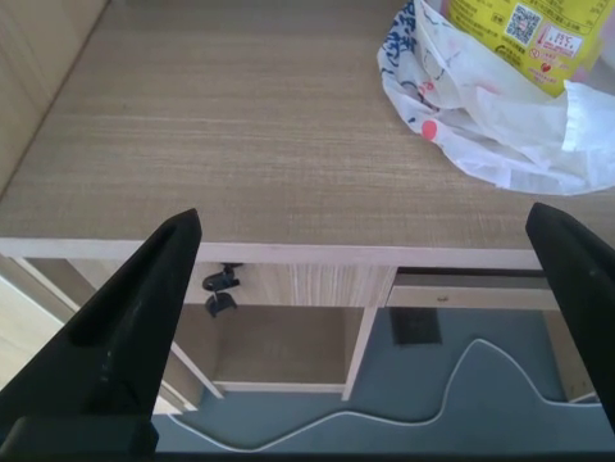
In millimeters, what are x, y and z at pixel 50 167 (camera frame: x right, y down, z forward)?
(-199, -49, 330)

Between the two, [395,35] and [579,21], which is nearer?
[579,21]

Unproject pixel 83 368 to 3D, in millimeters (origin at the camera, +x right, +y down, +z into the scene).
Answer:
(-39, 24, 73)

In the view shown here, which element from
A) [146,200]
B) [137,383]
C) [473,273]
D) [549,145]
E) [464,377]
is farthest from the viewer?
[464,377]

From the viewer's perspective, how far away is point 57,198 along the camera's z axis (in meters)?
0.313

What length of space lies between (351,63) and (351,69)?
0.011 m

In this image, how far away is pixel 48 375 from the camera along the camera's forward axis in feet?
0.237

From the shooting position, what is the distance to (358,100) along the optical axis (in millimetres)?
375

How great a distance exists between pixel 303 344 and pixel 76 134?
22.47 inches

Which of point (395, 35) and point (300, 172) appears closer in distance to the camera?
point (300, 172)

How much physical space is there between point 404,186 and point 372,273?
0.080m

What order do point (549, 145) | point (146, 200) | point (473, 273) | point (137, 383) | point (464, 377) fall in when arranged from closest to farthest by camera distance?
point (137, 383) < point (549, 145) < point (146, 200) < point (473, 273) < point (464, 377)

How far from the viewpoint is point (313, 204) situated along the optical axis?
0.307 meters

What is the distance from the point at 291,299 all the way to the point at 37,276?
21.8 centimetres

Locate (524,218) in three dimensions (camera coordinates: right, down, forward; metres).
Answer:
(0.161, -0.009, 0.300)

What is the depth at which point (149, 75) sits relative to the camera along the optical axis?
0.393 meters

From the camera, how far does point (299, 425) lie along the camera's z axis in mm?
843

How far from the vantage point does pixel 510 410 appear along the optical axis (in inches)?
33.83

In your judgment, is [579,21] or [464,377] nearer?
[579,21]

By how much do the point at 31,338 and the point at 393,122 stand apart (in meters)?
0.427

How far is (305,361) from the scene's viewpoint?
78.3 centimetres

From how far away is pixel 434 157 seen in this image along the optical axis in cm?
33.6

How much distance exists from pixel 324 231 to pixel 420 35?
7.21 inches
